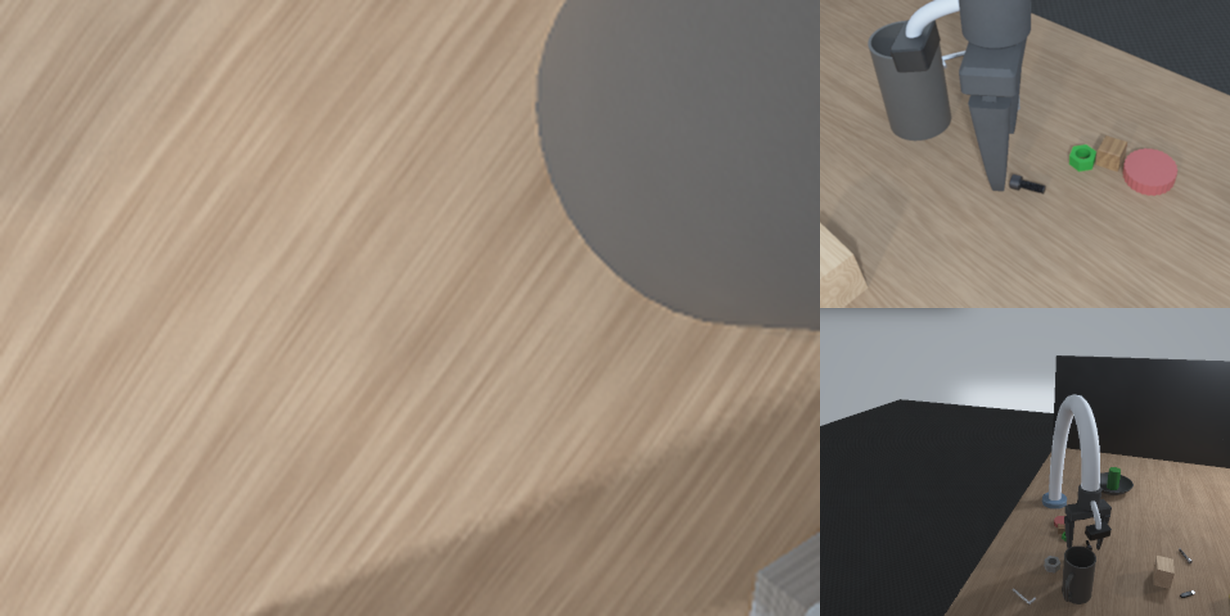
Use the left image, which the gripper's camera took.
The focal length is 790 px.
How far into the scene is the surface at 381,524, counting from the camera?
12.9 centimeters
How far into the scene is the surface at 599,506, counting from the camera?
13.0 centimeters
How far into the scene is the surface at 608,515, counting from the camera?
13.0 centimeters
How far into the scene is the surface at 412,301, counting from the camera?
12.9 centimeters
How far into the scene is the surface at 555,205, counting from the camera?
13.0 centimeters
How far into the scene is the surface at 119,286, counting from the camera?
12.8 centimeters
